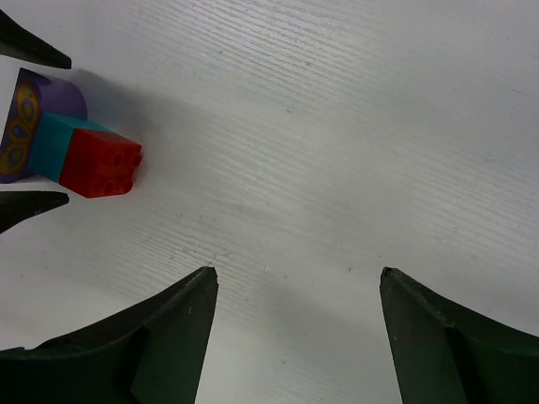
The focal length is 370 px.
Suppose a hand presses on the camera-view right side of the light blue brick at pixel x=54, y=130 and shoves it sideways; will the light blue brick at pixel x=54, y=130 go away from the gripper or toward the gripper?
[A] away from the gripper [B] toward the gripper
A
If the gripper sweeps from the far right of the camera view to the far left, does it pass the light blue brick at pixel x=54, y=130 before or after passing its current position?
[A] after [B] before
A
